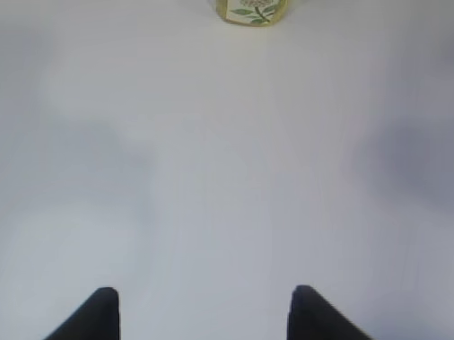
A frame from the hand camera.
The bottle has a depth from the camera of 362 millimeters.
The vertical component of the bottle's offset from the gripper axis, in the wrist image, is 86 millimeters up.
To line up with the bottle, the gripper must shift right.
